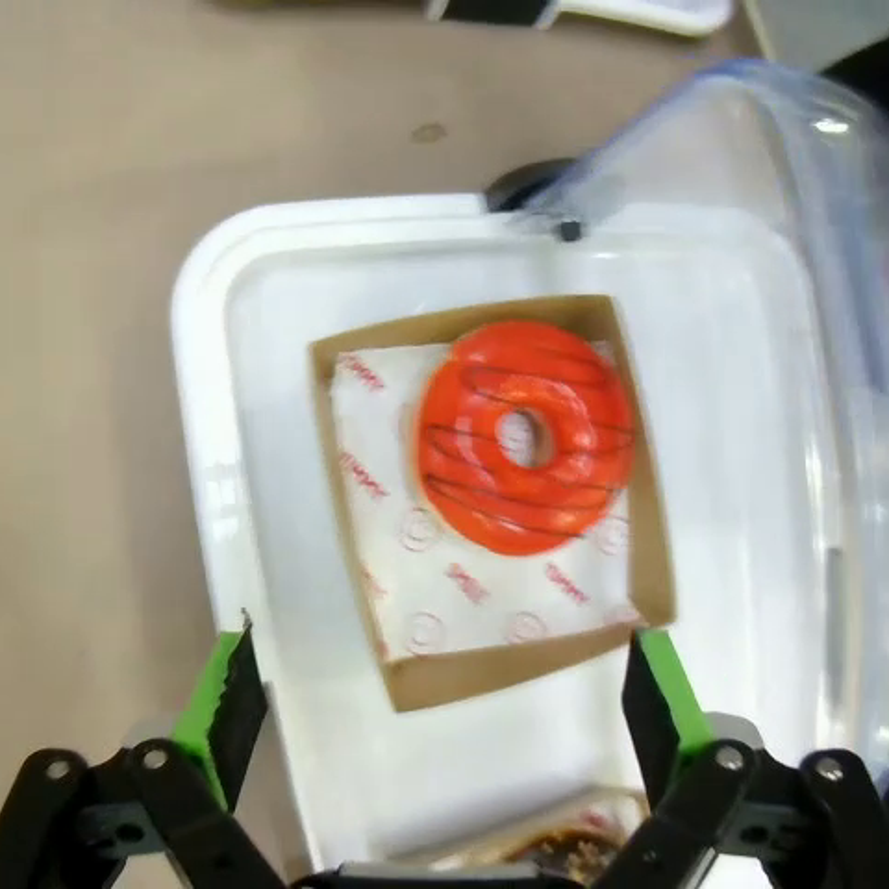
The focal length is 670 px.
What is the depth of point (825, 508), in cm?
31.2
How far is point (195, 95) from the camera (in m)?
0.259
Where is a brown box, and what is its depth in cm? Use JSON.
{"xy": [425, 680], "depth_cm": 25.7}
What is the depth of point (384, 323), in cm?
26.9
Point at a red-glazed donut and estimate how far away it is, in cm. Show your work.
Position in the image: (532, 369)
Edges: (461, 532), (586, 344)
Size in pixels = sqrt((586 - 461)^2 + (532 - 344)^2) = 226 px
Real size ≈ 8.8 cm
Depth = focal length * real size / size in pixels = 670 * 8.8 / 226 = 26.1 cm
